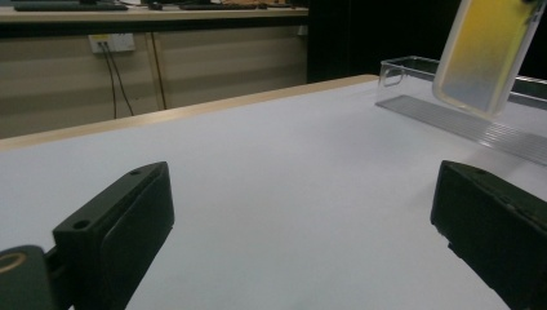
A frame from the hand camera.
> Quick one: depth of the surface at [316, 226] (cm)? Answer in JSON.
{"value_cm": 23.5}
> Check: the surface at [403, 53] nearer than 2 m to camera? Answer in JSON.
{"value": true}
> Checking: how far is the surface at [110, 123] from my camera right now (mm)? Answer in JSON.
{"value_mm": 449}
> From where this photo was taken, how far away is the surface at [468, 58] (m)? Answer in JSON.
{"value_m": 0.255}
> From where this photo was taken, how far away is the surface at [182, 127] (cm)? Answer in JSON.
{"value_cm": 39.1}
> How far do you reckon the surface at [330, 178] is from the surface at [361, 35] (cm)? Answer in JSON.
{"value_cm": 129.8}
